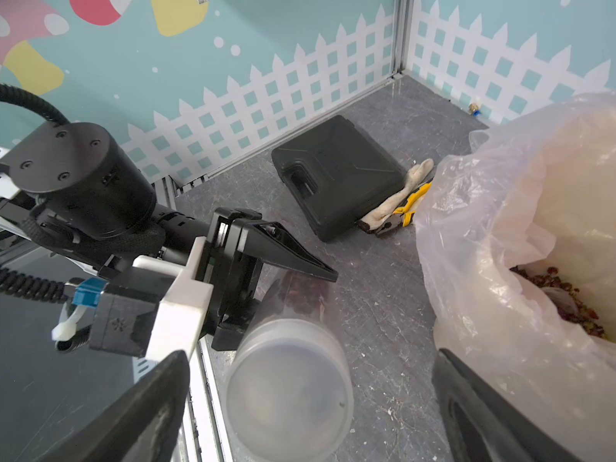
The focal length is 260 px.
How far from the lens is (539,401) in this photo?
152 mm

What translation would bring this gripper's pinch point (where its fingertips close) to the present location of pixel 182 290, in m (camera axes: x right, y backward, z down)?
(-0.067, -0.038, -0.020)

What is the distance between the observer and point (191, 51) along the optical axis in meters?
0.528

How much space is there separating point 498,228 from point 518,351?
7.2cm

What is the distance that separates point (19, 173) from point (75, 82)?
0.472 m

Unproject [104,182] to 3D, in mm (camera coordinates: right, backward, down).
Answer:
(-130, -167, -29)

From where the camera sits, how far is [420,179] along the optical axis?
20.20 inches

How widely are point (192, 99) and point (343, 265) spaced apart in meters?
0.489

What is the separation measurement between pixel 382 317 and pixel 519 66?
53.7cm

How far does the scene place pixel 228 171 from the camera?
2.151ft

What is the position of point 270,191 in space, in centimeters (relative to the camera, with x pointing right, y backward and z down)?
(-8.7, -59.5, -8.6)

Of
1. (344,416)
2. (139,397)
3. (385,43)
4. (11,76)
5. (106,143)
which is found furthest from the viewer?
(385,43)

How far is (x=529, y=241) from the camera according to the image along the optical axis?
19.2cm

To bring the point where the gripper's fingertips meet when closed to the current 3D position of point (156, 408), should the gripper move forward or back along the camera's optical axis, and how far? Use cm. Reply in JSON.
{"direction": "back", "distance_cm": 2.2}

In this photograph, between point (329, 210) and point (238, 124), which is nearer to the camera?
point (329, 210)

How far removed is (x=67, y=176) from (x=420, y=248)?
0.929ft

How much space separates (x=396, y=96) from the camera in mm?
682

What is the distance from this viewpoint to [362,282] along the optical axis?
451mm

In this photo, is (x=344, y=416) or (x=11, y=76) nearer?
(x=344, y=416)

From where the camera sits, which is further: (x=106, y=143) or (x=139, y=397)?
(x=106, y=143)

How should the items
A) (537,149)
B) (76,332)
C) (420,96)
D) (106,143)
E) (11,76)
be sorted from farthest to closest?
(420,96), (11,76), (537,149), (106,143), (76,332)

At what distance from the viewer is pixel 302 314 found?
12.9cm

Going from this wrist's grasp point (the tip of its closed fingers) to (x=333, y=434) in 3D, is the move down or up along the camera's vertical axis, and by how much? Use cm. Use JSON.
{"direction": "down", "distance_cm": 3.0}

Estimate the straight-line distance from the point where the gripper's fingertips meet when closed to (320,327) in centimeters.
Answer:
2.7

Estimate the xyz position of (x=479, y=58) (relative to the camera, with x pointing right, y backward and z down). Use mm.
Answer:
(385, -562, -360)

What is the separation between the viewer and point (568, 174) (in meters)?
0.224
